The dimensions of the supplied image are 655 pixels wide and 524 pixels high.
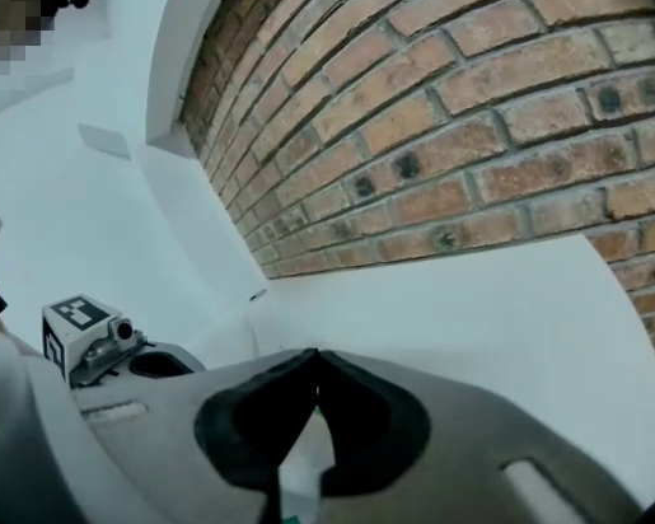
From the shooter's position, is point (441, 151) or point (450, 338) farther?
point (441, 151)

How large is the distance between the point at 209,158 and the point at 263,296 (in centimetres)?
49.2

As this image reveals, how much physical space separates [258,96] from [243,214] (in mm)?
346

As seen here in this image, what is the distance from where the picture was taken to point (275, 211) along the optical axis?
469 mm

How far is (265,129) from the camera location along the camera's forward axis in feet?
1.14

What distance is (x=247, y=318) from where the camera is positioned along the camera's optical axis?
46.3 cm

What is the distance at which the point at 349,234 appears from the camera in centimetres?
37.6

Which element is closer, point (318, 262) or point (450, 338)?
point (450, 338)

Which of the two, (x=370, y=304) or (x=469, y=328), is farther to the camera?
(x=370, y=304)

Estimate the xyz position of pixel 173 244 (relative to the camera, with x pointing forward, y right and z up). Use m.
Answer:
(0.517, -0.497, 0.055)

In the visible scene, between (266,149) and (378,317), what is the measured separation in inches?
15.81

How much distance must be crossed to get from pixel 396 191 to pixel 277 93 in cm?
28.8

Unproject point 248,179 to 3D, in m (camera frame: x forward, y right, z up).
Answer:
(0.465, -0.209, 0.220)

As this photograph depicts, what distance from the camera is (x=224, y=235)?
0.62m

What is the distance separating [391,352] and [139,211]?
30.16 inches

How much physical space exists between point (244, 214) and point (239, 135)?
237mm

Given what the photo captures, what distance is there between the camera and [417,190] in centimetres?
26.0

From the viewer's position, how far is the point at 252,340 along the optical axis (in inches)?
13.92

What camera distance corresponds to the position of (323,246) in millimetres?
434

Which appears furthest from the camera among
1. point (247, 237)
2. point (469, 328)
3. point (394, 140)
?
point (247, 237)

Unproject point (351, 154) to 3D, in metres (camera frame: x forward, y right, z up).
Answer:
(0.286, 0.040, 0.173)

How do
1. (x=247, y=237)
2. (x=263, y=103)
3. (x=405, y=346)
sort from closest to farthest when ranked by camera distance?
(x=405, y=346) → (x=263, y=103) → (x=247, y=237)

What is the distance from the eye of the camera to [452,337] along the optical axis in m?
0.17
